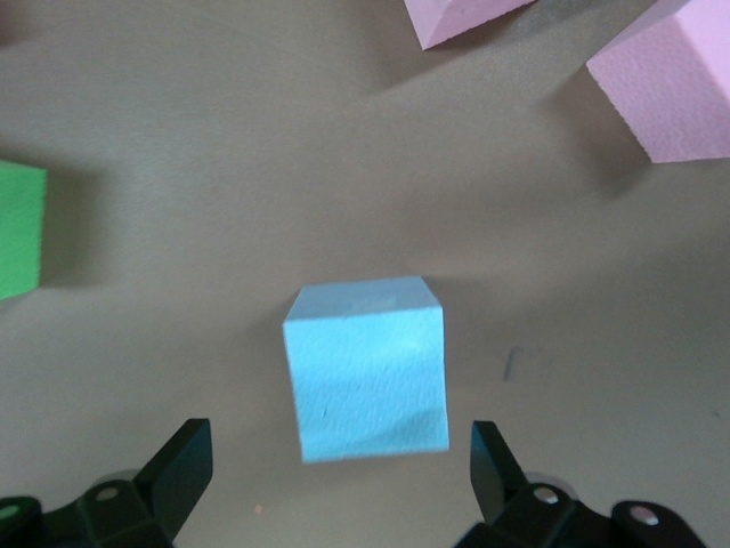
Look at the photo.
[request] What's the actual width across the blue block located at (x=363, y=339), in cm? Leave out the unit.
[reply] 5.7
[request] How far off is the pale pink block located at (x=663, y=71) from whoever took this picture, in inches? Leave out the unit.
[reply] 6.6
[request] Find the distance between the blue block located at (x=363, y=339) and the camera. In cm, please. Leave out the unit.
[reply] 16.3
